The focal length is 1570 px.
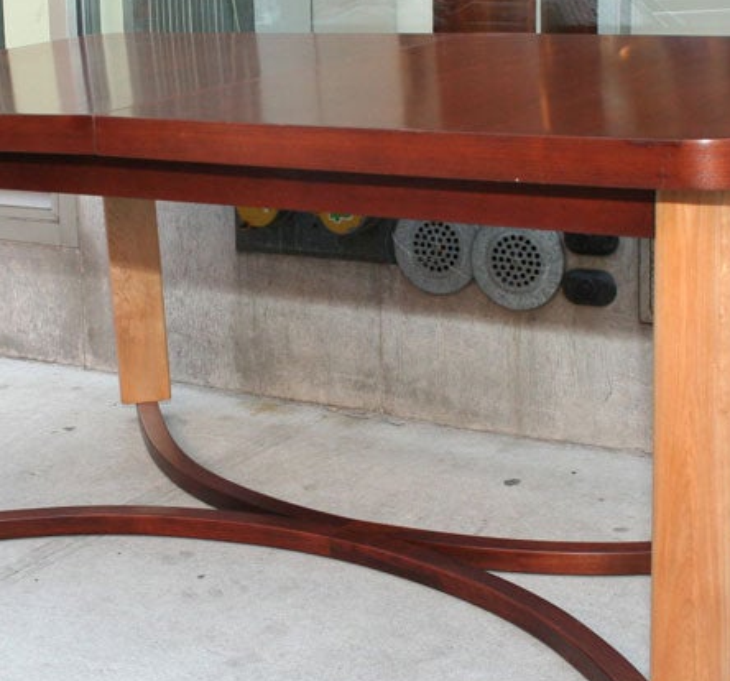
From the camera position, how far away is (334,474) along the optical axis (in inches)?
103

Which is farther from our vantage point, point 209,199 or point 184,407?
point 184,407

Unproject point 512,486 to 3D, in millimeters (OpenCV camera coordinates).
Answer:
(237, 234, 2538)

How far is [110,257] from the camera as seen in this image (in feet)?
8.67

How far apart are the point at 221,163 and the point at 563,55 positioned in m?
0.60

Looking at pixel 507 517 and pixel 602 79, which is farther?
pixel 507 517

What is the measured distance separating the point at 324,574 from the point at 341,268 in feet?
2.75

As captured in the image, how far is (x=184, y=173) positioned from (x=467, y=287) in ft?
3.67

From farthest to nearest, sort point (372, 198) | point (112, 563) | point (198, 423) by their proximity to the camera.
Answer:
point (198, 423)
point (112, 563)
point (372, 198)

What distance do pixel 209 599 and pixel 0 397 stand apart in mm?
1129

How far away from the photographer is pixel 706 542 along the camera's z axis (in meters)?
1.54

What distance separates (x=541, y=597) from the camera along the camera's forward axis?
2.02 m

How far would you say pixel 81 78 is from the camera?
6.93ft

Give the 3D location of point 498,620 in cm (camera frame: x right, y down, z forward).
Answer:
(17, 36, 204)

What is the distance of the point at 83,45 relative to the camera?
2596 millimetres

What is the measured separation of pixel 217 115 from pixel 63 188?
29cm

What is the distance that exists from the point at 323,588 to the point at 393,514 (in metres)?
0.31

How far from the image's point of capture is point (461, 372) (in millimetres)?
2818

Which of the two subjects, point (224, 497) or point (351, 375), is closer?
point (224, 497)

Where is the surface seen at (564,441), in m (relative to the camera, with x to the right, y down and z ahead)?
(0.35, 0.18, 2.74)

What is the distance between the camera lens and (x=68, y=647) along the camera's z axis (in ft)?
6.58

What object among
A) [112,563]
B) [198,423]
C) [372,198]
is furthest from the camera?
[198,423]

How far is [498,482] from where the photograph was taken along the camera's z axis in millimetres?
2553
